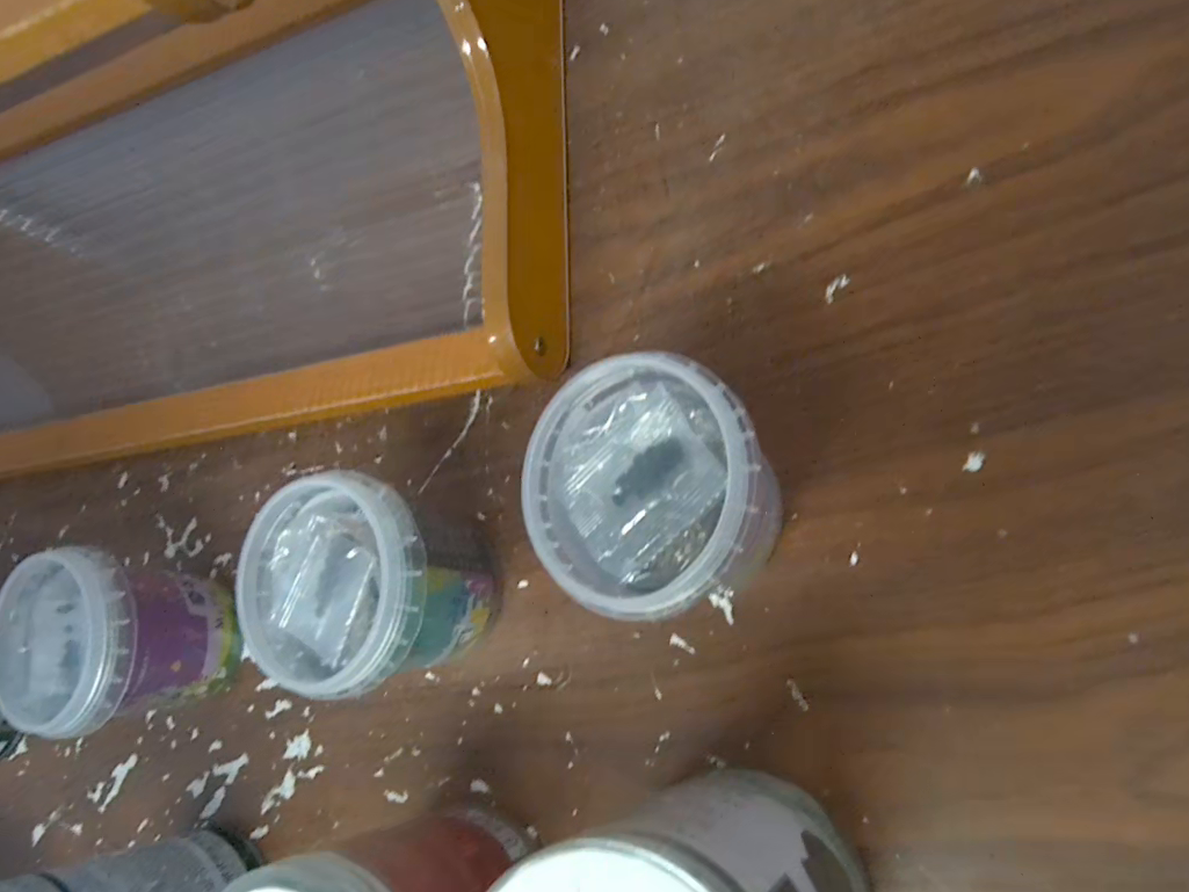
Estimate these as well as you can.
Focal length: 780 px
How wide does the white-lidded jar at (x=647, y=481) measure in centimetres?
6.9
At what distance from the camera does the white-lidded jar at (x=647, y=481) appear in centimetres?
21.5
